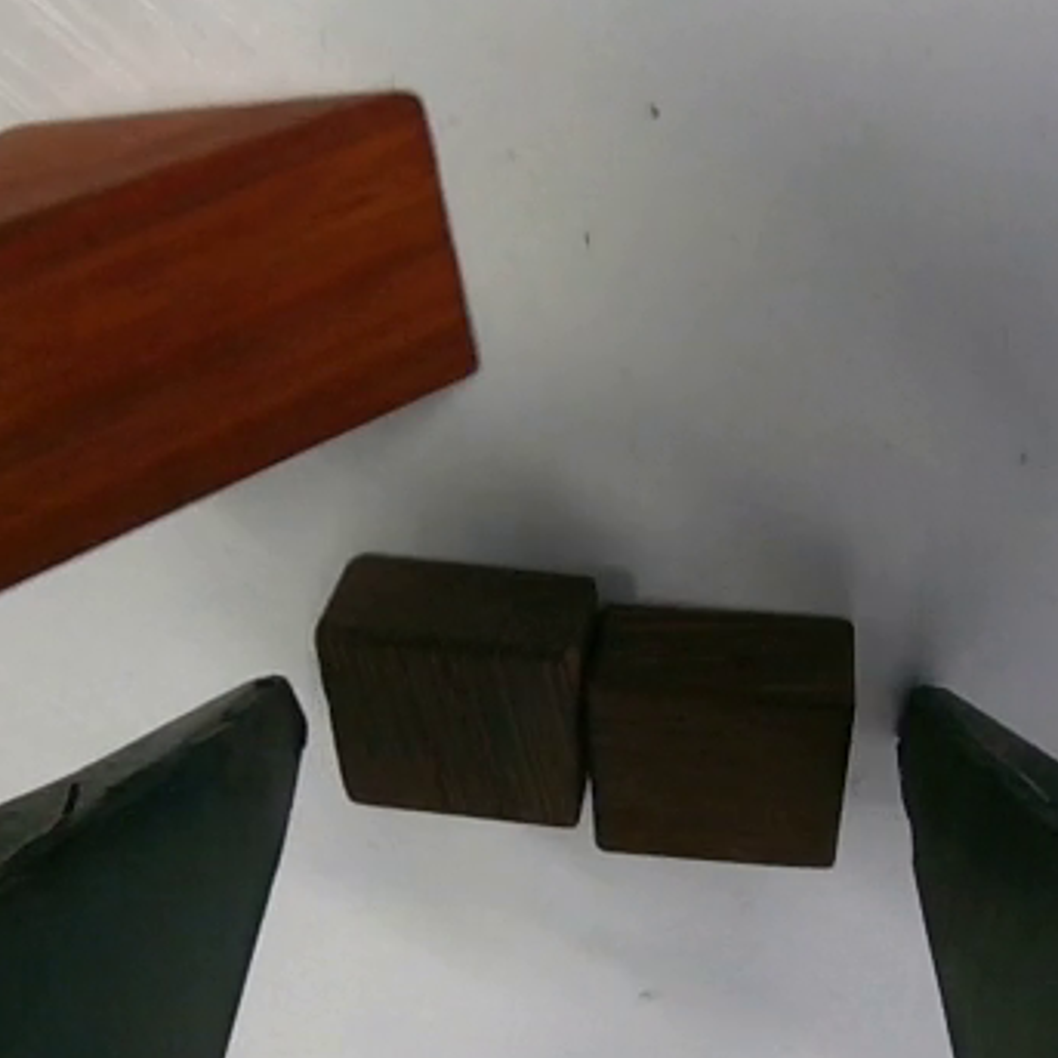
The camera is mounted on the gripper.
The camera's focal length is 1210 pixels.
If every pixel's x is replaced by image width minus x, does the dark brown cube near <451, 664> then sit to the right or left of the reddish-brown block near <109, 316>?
left

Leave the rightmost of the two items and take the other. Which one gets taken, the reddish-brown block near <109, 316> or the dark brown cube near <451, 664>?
the reddish-brown block

